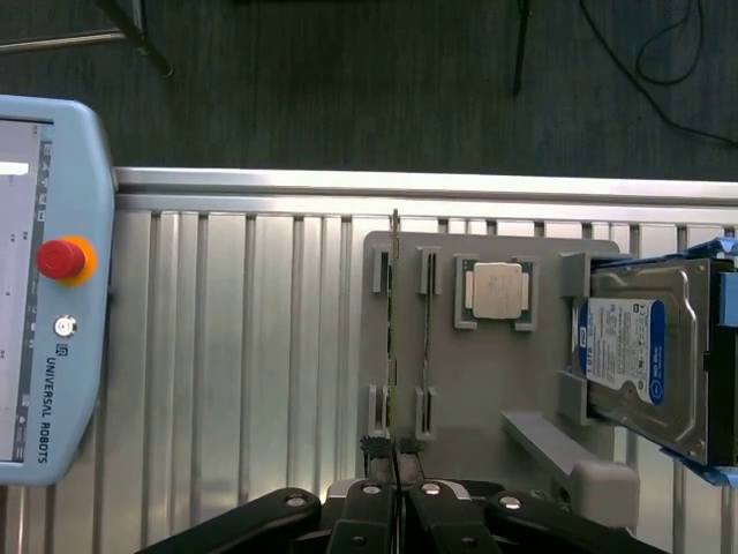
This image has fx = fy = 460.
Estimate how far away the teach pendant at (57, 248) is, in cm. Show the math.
Real size ≈ 29.0 cm
Endpoints: (57, 99), (57, 480)
Size in pixels = 480 − 99 = 381 px
Distance from the camera = focal length × real size ÷ size in pixels = 460 × 29.0 ÷ 381 = 35.0 cm
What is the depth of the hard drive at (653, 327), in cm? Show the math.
Real size ≈ 10.3 cm
Endpoints: (652, 259), (656, 442)
Size in pixels = √((656 − 652)² + (442 − 259)²) = 183 px
Distance from the camera = focal length × real size ÷ size in pixels = 460 × 10.3 ÷ 183 = 25.9 cm
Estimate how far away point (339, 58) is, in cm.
123.0
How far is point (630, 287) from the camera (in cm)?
28.2
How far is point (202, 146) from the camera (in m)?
1.210
